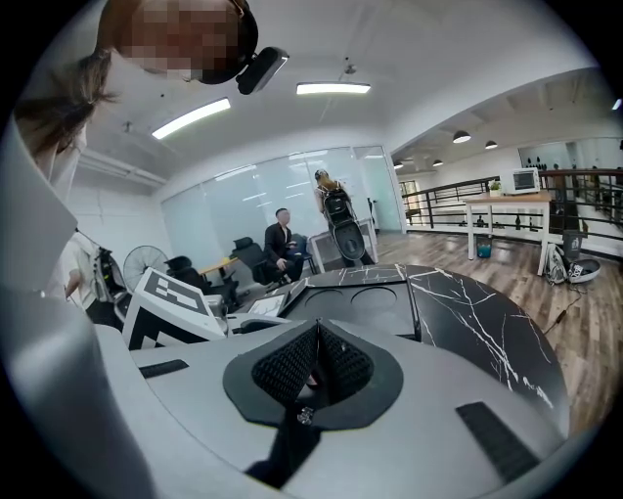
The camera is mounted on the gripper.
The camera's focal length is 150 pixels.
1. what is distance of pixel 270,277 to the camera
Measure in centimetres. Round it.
around 205 cm
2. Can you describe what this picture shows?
A fisheye view over a grey gripper device shows a bright indoor room with a wooden floor, a frosted glass wall, several people, and a table by a dark railing.
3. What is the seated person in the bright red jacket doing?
The seated person is wearing a dark jacket, not a bright red one, and is just sitting near the glass wall.
